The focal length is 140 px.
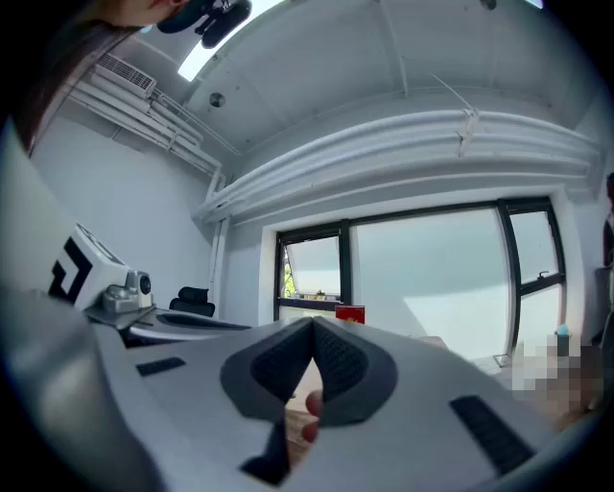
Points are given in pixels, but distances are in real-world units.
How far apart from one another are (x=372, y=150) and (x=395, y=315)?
140.7 cm

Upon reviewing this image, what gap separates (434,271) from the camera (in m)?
1.077

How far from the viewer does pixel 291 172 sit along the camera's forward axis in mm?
1142

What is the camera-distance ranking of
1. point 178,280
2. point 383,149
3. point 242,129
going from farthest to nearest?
point 242,129
point 178,280
point 383,149

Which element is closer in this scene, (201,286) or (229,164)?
(201,286)

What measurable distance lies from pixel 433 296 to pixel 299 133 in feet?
7.908

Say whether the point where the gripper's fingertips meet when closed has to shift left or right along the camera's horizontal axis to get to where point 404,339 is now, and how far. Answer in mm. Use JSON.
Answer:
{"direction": "right", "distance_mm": 55}

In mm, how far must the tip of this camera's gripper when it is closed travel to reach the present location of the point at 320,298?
1680

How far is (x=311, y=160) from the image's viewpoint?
3.290 ft

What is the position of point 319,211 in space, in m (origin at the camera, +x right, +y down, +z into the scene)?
(0.086, -0.311, 1.367)

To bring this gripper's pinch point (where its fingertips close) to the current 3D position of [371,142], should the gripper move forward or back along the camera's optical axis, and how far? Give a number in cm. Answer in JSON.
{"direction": "forward", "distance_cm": 68.4}

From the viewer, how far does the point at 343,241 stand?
1.463m

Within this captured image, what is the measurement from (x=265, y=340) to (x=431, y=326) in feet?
5.252

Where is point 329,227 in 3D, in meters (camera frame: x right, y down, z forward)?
(0.206, -0.190, 1.595)

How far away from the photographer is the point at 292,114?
61.76 inches

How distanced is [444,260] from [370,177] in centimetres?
103.0

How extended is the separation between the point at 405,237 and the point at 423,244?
187mm

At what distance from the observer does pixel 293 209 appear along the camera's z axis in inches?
60.40

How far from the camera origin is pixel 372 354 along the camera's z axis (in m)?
0.052

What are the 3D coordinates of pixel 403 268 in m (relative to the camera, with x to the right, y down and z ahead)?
(0.873, 0.230, 1.222)

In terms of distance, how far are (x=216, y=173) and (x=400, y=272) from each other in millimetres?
2606

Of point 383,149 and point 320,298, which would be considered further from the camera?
point 320,298

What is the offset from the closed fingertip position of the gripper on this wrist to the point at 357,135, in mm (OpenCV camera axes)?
(293, -721, 641)

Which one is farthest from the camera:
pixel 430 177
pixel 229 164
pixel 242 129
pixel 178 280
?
pixel 229 164

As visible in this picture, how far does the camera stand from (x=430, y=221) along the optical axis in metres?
1.164

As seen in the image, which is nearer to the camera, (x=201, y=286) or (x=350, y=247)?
(x=350, y=247)

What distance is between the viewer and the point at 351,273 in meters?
1.385
